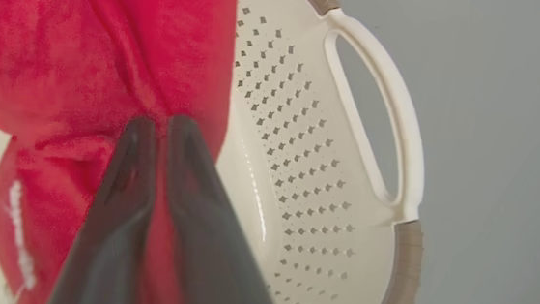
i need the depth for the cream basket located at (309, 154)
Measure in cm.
Approximately 33.0 centimetres.
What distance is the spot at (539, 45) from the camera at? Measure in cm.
Approximately 49.6 centimetres.
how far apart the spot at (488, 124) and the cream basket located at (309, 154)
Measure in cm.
Approximately 21.6 centimetres.
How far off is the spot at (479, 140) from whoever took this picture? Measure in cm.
Approximately 46.0 centimetres.
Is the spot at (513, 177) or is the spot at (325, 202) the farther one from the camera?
The spot at (513, 177).
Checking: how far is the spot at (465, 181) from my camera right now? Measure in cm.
Approximately 44.8 centimetres.
